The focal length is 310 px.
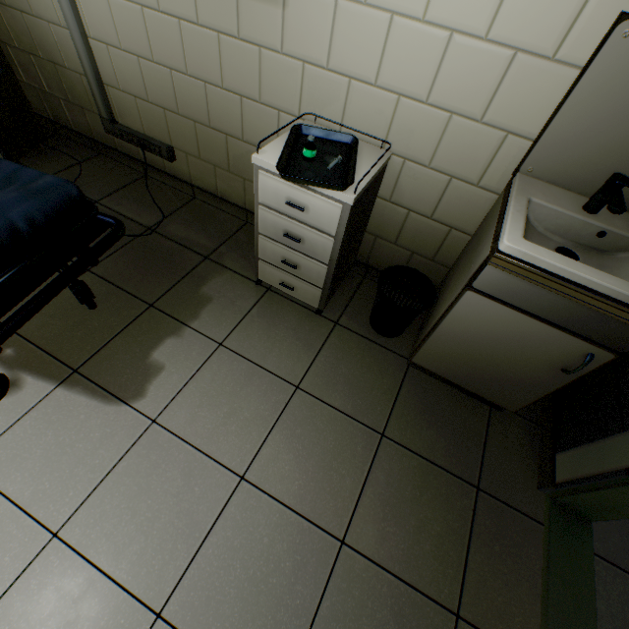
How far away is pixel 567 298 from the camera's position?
1054 millimetres

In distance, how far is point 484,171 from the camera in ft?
4.85

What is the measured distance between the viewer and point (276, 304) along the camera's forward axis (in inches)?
79.0

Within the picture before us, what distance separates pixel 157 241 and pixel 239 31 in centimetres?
131

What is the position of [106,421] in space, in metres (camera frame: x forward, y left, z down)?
(1.46, 0.97, 0.50)

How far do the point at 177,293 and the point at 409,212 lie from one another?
147 cm

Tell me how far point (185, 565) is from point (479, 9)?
234 centimetres

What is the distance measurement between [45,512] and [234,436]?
75 centimetres

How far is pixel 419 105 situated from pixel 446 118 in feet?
0.45

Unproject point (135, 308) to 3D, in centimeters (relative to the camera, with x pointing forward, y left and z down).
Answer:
(185, 105, -4)

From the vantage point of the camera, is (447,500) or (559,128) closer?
(559,128)

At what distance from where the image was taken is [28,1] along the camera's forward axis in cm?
202

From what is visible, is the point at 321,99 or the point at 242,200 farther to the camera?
the point at 242,200

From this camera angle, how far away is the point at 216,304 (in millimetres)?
1943

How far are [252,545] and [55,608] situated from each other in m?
0.67

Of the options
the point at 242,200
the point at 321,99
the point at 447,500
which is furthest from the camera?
the point at 242,200

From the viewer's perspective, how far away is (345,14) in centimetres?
132

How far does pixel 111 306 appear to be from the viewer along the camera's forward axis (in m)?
1.83

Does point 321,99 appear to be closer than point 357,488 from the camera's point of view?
No

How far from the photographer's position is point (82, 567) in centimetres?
116

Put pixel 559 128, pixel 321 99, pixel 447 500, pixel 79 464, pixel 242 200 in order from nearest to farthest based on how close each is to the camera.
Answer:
1. pixel 559 128
2. pixel 79 464
3. pixel 447 500
4. pixel 321 99
5. pixel 242 200

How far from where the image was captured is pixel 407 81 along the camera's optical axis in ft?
4.53

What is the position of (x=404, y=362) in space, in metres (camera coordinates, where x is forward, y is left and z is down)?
(1.88, -0.54, 0.29)
